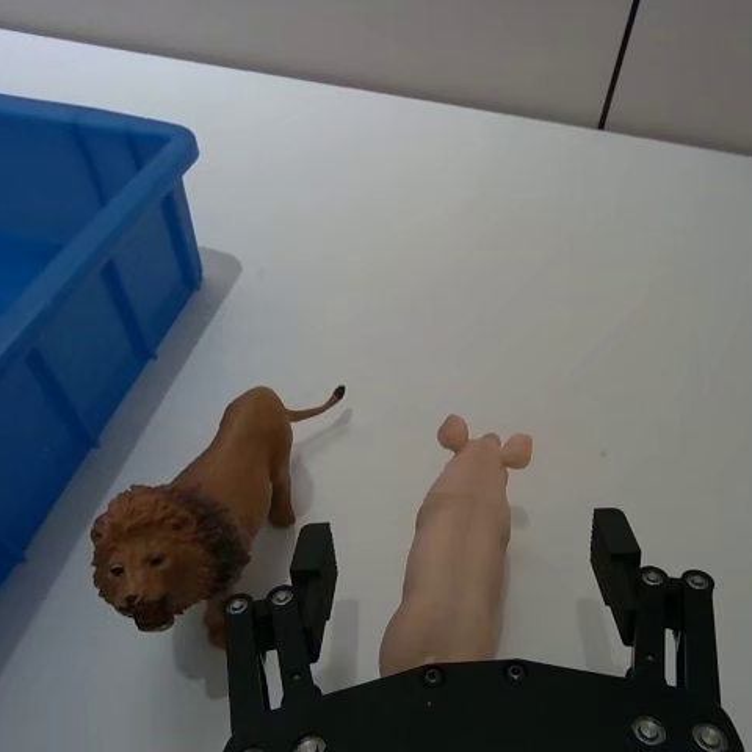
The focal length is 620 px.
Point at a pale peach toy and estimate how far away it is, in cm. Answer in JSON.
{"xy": [445, 622], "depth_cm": 16.7}
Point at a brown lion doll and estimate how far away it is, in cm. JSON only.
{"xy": [171, 544], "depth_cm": 14.4}
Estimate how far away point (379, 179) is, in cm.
37.3
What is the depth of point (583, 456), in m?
0.25
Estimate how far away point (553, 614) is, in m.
0.21
